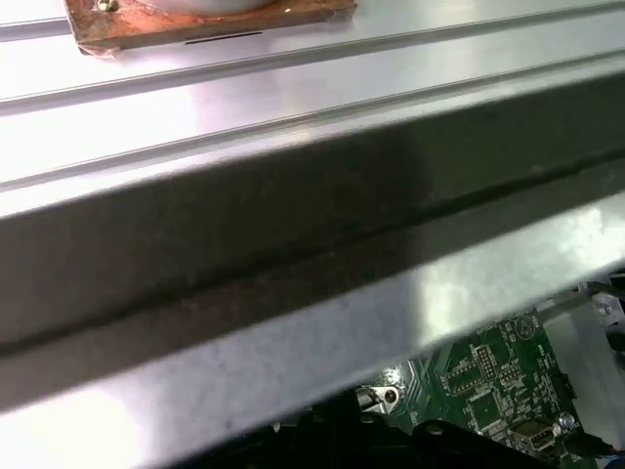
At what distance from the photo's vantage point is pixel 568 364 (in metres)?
0.222

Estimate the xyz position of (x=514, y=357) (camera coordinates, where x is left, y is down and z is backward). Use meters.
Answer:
(-0.105, 0.061, -0.199)

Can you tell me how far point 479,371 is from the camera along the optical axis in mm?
193

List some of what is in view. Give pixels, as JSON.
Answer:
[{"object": "case", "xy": [292, 243]}]

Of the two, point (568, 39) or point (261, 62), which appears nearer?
point (261, 62)

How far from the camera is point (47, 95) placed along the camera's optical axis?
18.9 cm

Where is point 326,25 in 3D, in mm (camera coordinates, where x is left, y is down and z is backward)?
(-10, -129, -233)

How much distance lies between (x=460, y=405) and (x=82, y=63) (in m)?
0.254

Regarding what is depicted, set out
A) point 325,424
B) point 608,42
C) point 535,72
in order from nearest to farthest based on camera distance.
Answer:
1. point 325,424
2. point 535,72
3. point 608,42

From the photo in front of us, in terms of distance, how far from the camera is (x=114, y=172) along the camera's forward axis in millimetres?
194

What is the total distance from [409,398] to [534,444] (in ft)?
0.204

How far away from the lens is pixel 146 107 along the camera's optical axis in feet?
0.659

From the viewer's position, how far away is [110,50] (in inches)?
7.76

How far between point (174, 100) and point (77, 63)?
50mm

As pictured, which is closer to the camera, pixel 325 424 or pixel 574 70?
pixel 325 424

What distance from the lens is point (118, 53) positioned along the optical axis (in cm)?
20.0

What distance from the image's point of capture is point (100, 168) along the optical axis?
19.3 cm

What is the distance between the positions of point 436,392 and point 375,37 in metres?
0.207
